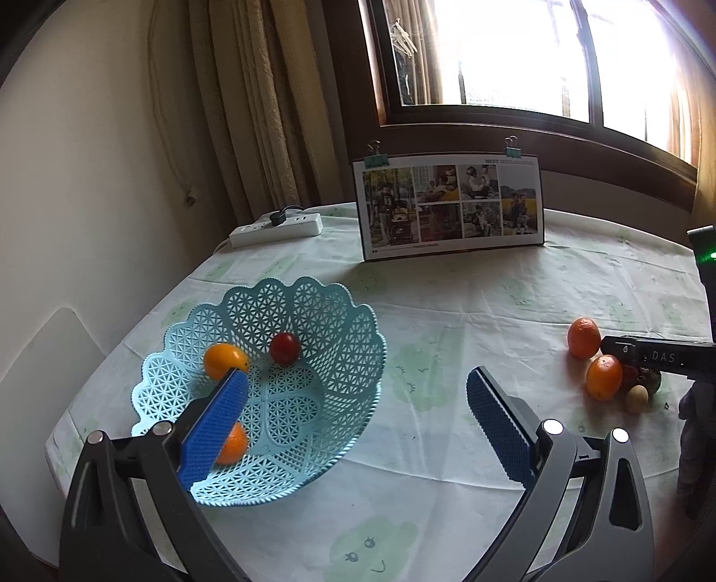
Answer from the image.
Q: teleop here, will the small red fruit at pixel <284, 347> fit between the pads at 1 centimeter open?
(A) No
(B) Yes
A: (A)
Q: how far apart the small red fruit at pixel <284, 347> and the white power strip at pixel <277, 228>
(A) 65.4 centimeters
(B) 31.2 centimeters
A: (B)
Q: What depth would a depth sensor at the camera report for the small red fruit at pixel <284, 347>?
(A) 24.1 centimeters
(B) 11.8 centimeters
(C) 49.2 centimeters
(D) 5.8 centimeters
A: (A)
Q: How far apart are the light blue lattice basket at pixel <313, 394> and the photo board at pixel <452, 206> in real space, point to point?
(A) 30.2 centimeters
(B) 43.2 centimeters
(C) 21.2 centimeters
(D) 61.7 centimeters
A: (A)
